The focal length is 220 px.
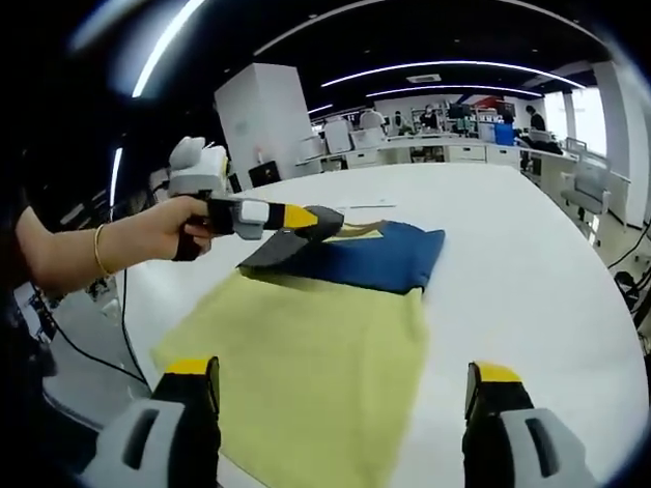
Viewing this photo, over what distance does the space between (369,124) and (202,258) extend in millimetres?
3787

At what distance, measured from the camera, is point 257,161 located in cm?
304.2

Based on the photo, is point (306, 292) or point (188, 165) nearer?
point (188, 165)

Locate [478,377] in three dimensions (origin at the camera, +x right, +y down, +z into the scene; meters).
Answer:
(0.068, 0.059, 0.067)

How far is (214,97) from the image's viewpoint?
3.01 metres

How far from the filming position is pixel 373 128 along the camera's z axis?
2.21 metres

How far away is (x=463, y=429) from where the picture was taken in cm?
9.0

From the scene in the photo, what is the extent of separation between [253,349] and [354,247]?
223 millimetres

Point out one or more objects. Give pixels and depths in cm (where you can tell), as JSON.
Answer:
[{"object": "table", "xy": [535, 306]}, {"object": "dark sleeve", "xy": [281, 247], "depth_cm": 41.9}, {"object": "yellow template sheet", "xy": [307, 353], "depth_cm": 19.8}]

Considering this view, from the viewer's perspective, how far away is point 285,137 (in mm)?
2999

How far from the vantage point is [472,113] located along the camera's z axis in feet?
12.24

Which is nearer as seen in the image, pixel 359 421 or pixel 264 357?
pixel 359 421

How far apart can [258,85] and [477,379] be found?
3557 mm

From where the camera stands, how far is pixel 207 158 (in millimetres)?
207

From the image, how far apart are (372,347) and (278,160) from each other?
305.4cm

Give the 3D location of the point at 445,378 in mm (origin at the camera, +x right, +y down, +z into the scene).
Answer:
(100, 112, 138)

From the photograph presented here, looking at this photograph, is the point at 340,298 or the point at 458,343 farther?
the point at 340,298

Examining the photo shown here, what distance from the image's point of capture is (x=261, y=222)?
219 millimetres
